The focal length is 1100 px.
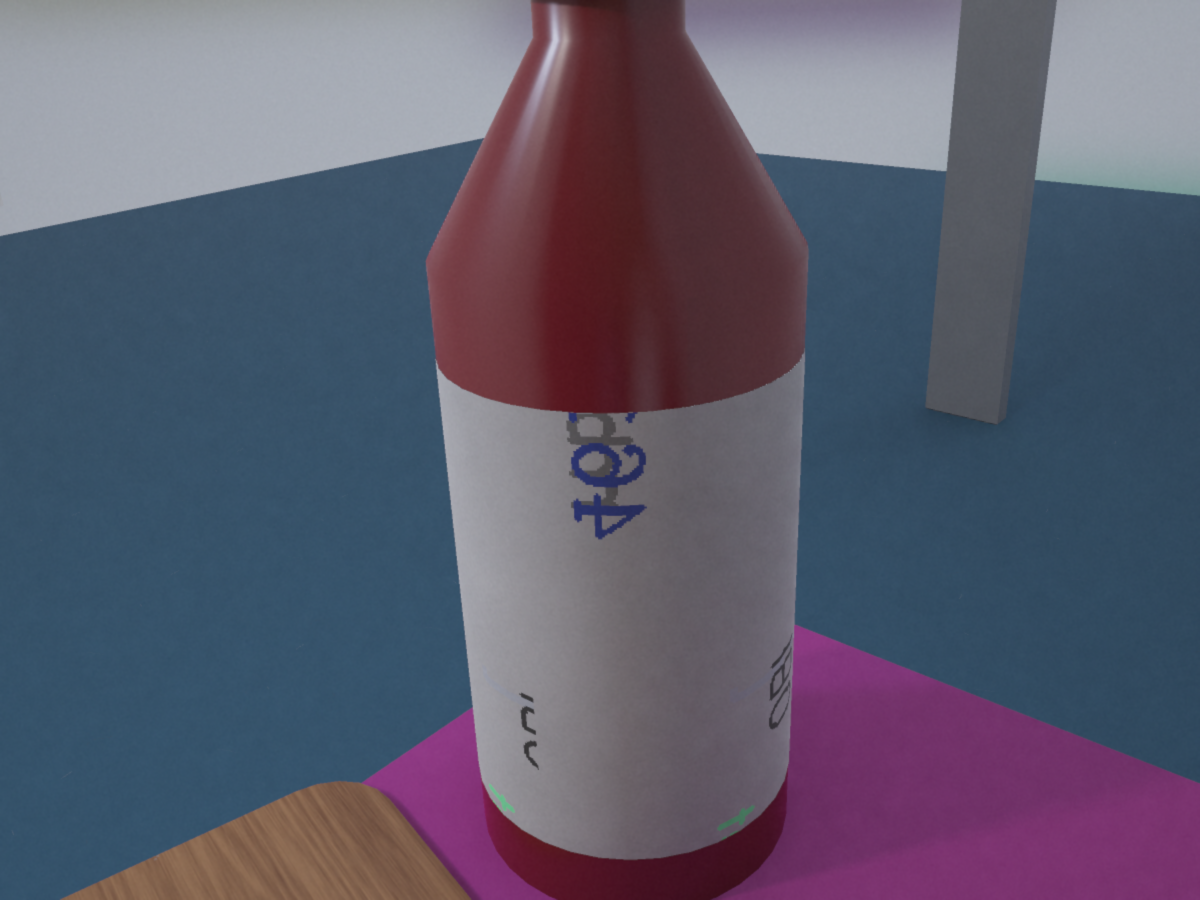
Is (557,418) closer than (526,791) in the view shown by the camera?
Yes

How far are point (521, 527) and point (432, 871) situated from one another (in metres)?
0.09

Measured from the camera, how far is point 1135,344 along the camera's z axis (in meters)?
2.54

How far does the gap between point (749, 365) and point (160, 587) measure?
67.37 inches

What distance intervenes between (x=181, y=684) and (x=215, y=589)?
0.25m

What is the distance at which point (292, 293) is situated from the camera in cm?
320.8

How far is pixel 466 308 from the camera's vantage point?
183mm

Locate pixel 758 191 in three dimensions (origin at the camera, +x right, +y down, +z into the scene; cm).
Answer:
(2.7, -4.3, 18.5)

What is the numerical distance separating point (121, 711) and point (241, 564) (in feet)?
1.23

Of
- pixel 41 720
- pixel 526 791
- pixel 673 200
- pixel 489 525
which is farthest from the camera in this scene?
pixel 41 720

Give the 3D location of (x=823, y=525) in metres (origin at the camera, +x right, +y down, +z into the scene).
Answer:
(0.368, 0.124, 1.820)

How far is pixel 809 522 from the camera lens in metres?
1.83

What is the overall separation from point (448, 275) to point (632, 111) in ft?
0.13

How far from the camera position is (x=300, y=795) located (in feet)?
0.85

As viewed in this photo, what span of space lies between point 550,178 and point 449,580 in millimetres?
1568

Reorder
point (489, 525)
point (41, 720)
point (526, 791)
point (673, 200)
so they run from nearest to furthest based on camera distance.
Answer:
point (673, 200)
point (489, 525)
point (526, 791)
point (41, 720)

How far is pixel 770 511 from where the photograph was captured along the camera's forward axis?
20.0 centimetres

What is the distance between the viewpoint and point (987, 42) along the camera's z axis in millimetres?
1922

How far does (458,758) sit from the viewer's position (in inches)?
10.66

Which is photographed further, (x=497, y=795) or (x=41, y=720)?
(x=41, y=720)

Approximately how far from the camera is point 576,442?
18.2 centimetres

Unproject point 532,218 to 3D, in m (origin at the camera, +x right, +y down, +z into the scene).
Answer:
(-0.011, -0.037, 0.176)
